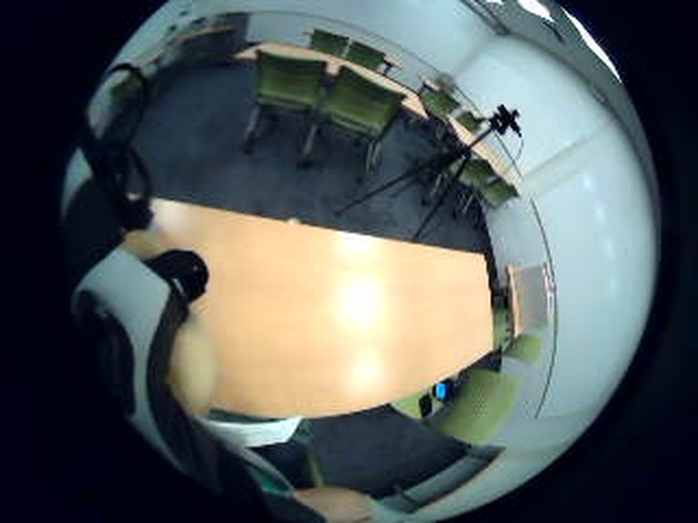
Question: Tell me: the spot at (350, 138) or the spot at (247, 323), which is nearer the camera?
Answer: The spot at (247, 323).

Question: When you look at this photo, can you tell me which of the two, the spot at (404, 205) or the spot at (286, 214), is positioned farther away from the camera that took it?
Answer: The spot at (404, 205).

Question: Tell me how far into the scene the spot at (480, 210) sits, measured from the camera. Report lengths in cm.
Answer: 202.8 cm.

